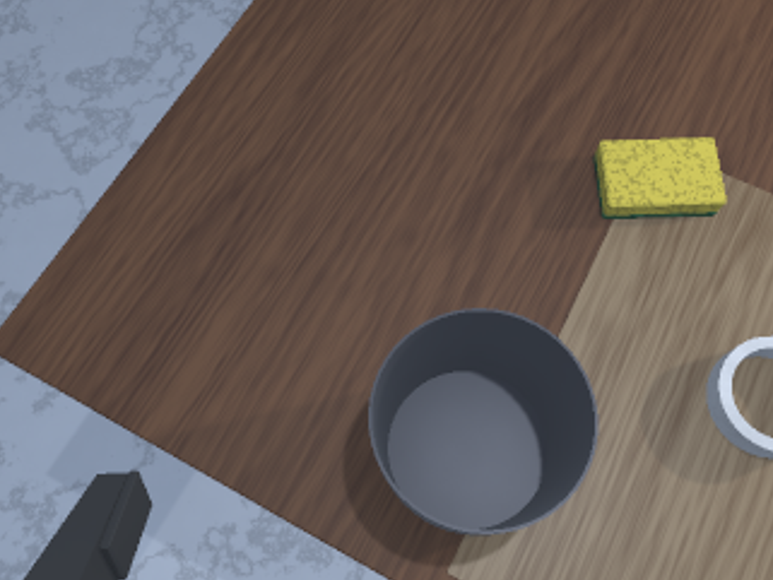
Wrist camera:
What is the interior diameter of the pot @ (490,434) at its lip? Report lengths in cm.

~14.0 cm

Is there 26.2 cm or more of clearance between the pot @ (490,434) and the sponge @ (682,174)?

nope

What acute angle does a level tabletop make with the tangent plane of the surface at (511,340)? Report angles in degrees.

~88°

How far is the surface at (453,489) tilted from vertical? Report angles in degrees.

~90°

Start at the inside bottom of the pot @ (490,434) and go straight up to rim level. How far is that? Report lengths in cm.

~12.0 cm

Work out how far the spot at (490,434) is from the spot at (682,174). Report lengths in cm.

~28.9 cm

